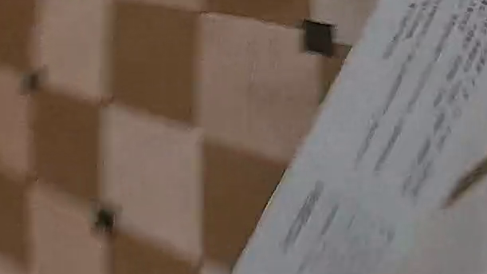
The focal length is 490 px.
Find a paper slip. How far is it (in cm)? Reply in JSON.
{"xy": [371, 200], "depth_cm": 17.1}
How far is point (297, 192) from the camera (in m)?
0.180
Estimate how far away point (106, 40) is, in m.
0.219
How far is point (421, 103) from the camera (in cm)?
16.9
